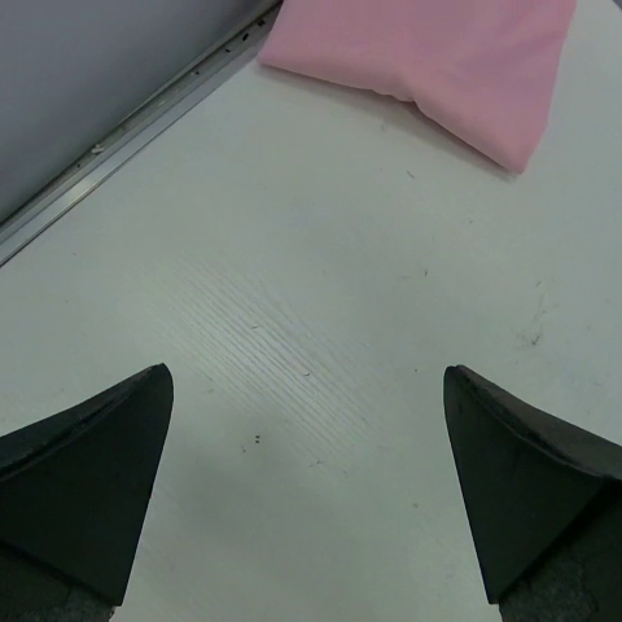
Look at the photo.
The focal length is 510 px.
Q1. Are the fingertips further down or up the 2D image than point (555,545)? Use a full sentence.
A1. The fingertips are further up in the 2D image.

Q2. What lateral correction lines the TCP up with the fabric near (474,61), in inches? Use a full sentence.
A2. To line the gripper up with the fabric near (474,61), it needs to move 4.2in to the right.

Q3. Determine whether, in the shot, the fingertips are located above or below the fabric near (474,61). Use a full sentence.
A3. In the shot, the fingertips are below the fabric near (474,61).

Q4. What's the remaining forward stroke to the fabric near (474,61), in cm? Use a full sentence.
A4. The forward offset of the fabric near (474,61) from the gripper's fingertips along the approach axis is 28.9cm.

